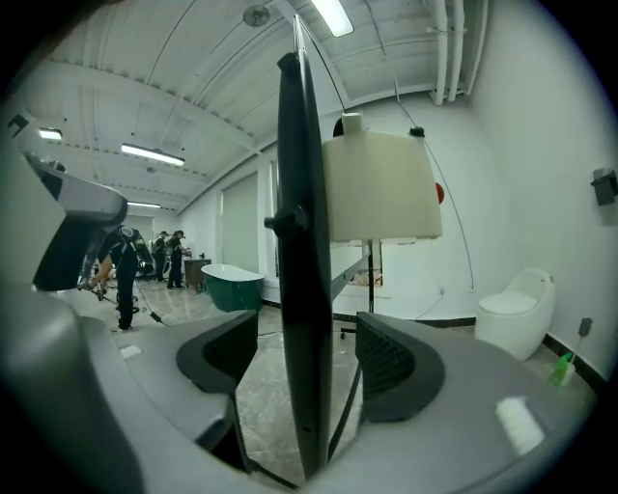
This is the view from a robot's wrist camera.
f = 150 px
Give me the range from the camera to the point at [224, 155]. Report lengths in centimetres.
239.0 cm
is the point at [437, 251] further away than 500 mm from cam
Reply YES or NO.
YES
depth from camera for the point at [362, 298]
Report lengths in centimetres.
140.0 cm
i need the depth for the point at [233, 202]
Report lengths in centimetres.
289.5 cm
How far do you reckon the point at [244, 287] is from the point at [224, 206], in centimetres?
226.3 cm
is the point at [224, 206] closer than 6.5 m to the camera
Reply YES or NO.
YES
